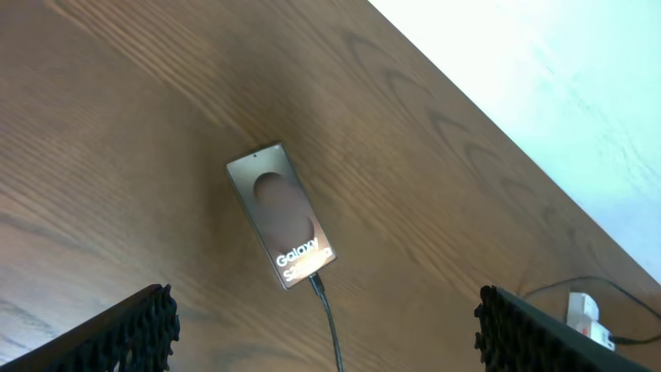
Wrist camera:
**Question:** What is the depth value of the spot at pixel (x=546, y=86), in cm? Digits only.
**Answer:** 56.7

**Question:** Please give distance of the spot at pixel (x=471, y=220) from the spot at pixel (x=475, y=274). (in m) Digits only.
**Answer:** 0.089

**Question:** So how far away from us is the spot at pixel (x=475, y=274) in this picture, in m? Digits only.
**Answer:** 0.550

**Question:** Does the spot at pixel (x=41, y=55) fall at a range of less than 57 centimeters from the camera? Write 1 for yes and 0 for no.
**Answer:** 1

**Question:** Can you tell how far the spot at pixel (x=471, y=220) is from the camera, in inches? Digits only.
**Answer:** 22.6

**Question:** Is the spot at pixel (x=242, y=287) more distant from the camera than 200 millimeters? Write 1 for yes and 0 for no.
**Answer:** 1

